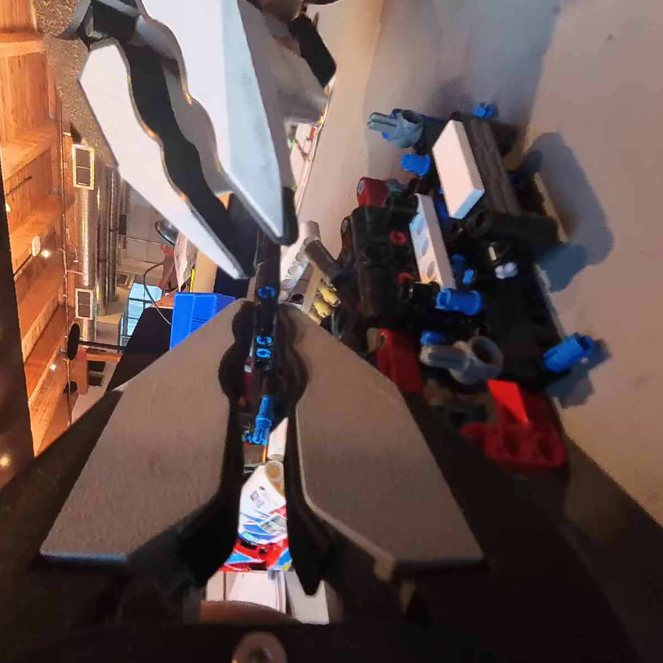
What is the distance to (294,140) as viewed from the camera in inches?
17.94

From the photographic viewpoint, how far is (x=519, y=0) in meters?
0.14

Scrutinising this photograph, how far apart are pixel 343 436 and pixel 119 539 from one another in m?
0.04

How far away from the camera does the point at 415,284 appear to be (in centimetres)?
11.7

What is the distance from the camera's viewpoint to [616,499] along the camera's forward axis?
0.09m

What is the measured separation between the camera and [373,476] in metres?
0.08

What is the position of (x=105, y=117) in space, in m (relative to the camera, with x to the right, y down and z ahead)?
(-0.082, -0.076, 0.153)

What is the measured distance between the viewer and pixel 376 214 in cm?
14.0

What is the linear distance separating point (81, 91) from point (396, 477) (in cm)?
17.5

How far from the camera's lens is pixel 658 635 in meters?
0.08

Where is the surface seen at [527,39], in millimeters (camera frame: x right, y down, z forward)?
(51, -79, 137)

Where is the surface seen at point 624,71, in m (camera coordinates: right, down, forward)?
(0.058, -0.053, 0.105)

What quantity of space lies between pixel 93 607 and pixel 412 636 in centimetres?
4.0

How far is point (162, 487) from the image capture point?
70mm

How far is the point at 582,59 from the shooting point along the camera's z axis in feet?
0.38

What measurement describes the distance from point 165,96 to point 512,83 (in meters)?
0.11
